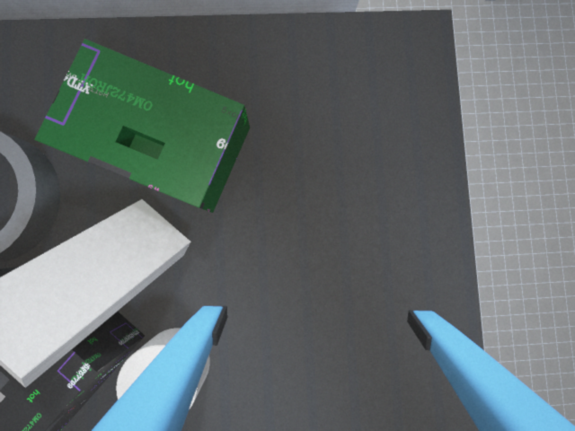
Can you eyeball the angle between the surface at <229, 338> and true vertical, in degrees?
90 degrees

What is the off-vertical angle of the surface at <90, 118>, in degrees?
90 degrees

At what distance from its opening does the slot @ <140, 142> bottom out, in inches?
0.7 in

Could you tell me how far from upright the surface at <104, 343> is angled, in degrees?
0 degrees

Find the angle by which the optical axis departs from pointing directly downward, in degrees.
5 degrees

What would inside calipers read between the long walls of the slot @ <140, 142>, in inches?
0.5 in

